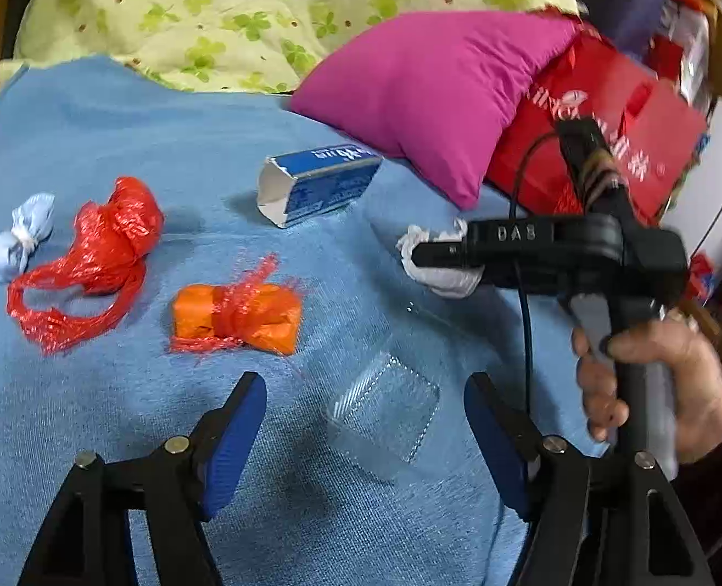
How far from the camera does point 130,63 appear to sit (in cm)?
40.4

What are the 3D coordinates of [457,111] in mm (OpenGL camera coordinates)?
(119, 226, -363)

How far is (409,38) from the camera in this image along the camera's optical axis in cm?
39.3

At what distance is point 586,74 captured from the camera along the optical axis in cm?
35.2

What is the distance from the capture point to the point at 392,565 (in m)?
0.11

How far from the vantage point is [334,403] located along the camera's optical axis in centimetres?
16.6

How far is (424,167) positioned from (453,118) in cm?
7.6

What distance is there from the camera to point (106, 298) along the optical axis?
160 millimetres

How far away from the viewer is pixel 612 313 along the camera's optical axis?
0.487 feet

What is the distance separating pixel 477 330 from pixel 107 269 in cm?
24.9

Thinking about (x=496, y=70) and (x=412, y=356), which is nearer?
(x=412, y=356)

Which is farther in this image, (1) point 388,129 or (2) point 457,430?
(1) point 388,129

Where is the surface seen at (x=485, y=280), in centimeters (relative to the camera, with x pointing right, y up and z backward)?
(9.5, 1.0, -24.5)

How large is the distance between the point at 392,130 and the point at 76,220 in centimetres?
37.7

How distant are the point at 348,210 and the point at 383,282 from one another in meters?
0.09

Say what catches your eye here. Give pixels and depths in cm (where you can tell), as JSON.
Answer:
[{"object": "red gift bag", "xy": [622, 145], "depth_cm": 34.8}, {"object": "knotted red plastic bag", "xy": [101, 254], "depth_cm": 14.7}, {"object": "magenta pillow", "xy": [436, 95], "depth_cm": 36.6}, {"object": "small pale-blue tied bag", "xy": [18, 238]}, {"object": "clear plastic container", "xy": [386, 408]}, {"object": "open blue carton", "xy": [318, 183], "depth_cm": 23.0}]

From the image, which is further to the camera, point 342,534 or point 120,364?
point 120,364

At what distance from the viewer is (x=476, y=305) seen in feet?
0.85
